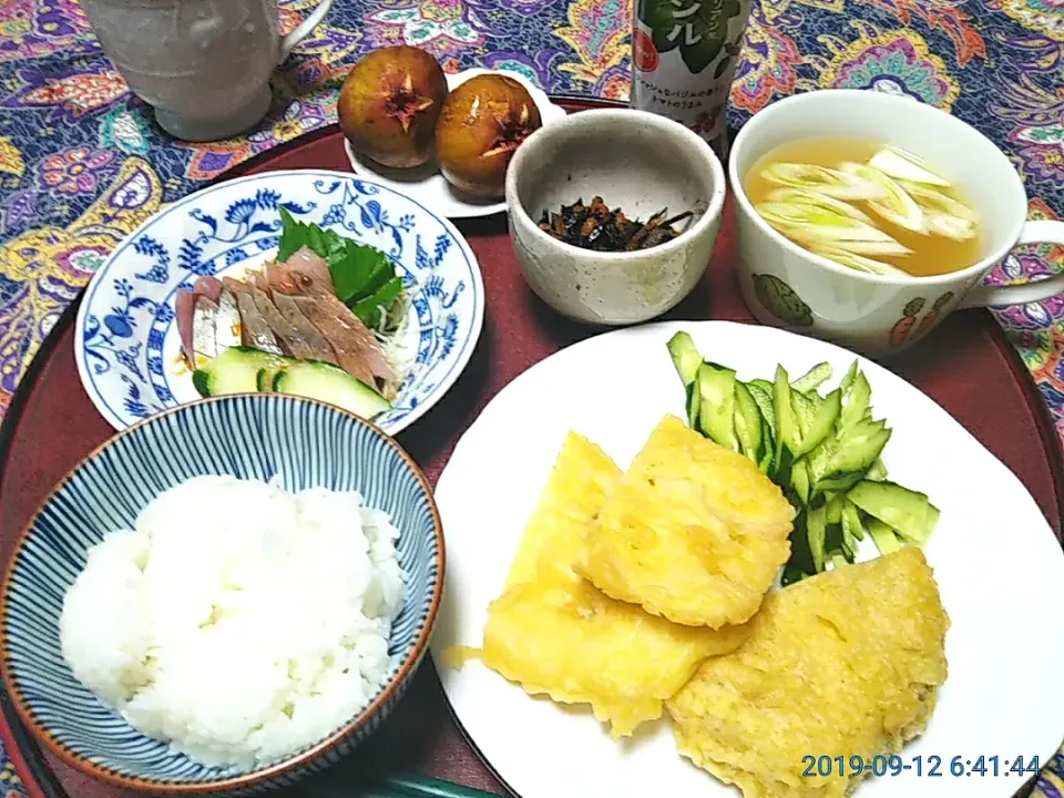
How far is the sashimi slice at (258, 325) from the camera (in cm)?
35.1
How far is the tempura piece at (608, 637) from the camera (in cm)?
24.8
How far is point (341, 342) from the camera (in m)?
0.346
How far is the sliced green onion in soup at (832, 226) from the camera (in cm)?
35.0
